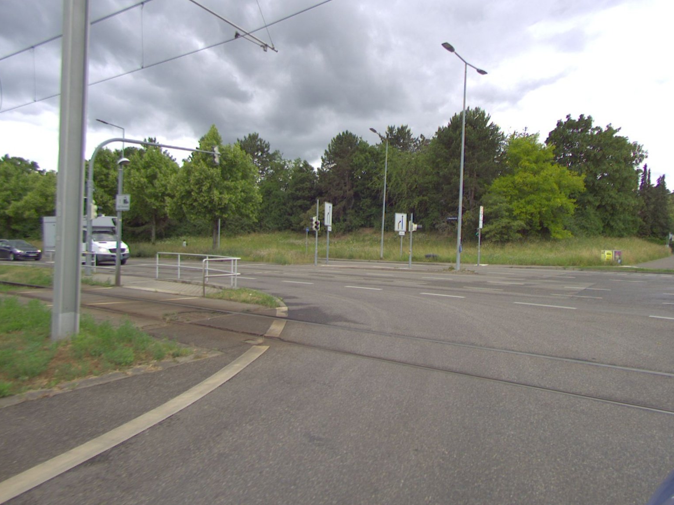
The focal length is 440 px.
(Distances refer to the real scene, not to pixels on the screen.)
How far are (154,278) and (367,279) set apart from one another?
9.33 m

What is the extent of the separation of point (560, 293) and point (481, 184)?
45.1m

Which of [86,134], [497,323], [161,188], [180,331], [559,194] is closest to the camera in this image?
[86,134]

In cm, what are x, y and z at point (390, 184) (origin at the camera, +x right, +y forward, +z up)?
(636, 5161, 782)

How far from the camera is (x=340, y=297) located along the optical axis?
42.1ft

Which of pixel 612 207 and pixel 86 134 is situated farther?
pixel 612 207

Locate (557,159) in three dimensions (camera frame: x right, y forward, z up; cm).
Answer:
(2919, 5741, 1186)

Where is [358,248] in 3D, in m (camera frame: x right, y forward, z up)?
(2.43, 49.22, 0.47)

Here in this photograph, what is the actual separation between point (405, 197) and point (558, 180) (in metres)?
17.2

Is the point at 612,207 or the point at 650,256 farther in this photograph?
the point at 612,207

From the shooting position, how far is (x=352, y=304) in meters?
11.4

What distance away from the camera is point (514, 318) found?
9237 millimetres

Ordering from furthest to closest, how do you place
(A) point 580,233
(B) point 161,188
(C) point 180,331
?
1. (A) point 580,233
2. (B) point 161,188
3. (C) point 180,331

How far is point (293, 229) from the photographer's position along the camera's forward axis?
61035 millimetres

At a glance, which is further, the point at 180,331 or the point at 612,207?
the point at 612,207

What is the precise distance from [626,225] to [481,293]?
50.9 metres

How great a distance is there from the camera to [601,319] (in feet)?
29.8

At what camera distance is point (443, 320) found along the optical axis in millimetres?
9028

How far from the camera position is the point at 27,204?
4518 centimetres

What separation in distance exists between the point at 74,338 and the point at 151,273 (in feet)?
56.7

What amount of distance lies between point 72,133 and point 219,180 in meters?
29.4

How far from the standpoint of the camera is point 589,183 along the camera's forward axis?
54124 millimetres

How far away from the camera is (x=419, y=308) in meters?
10.7
